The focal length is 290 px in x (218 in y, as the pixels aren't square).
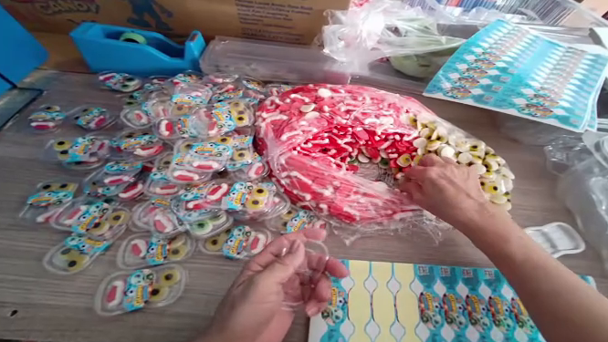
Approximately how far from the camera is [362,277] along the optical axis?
14.23 inches

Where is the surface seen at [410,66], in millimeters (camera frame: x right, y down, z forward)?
(216, -278, 526)

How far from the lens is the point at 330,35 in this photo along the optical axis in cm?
40.6

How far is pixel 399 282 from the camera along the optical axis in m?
0.36

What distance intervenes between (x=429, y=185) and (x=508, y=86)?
258 millimetres

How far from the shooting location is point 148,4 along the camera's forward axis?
1.546ft

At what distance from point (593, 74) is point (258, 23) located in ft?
2.00

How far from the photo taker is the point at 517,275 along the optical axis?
0.978 feet

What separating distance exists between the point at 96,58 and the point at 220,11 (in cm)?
24.4

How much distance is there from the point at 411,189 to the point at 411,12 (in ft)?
1.70

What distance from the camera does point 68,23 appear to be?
21.45 inches

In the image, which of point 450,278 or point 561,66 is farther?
point 561,66

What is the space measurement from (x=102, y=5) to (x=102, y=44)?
0.11 m

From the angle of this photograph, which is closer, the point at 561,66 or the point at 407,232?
the point at 407,232

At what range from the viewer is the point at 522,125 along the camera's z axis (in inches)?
18.84

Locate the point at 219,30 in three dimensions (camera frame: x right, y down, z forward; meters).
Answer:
(-0.161, -0.358, 0.514)

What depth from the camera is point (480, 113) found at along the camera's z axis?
504 mm

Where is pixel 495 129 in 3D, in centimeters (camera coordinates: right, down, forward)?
(36.7, -10.4, 51.1)

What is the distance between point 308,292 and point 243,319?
0.08 meters

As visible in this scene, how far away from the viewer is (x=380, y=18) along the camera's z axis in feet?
1.50
